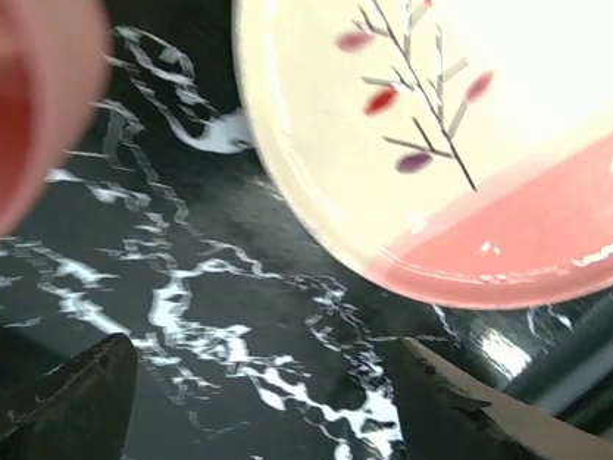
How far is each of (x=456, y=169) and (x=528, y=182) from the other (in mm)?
30

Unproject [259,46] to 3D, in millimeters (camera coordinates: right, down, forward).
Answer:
(-16, -61, 195)

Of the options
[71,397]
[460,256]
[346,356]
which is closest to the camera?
[71,397]

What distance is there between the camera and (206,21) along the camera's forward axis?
0.199m

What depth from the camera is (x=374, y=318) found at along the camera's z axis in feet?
0.832

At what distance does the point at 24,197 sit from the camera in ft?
0.403

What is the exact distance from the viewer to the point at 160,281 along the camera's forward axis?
237 millimetres

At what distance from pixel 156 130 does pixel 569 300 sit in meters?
0.192

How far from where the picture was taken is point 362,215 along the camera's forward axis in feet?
0.732

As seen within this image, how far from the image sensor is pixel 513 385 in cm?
27.8

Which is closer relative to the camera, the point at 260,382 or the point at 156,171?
the point at 156,171

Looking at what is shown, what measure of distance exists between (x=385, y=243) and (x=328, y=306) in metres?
0.041

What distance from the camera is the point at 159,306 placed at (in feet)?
0.790

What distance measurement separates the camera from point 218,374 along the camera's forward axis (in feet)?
0.846

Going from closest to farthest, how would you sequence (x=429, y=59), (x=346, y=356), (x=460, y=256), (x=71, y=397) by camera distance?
(x=71, y=397), (x=429, y=59), (x=460, y=256), (x=346, y=356)

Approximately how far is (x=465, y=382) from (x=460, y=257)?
0.129 meters

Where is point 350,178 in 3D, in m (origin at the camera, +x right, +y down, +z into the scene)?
(0.016, -0.019, 0.217)

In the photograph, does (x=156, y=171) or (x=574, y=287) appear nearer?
(x=156, y=171)

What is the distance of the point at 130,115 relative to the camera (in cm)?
20.9

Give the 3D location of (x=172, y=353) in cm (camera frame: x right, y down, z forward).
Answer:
(-6.0, 5.5, 25.1)

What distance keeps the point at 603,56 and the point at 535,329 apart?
119 millimetres

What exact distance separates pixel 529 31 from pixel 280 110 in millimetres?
90

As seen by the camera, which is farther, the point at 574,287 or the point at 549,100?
the point at 574,287
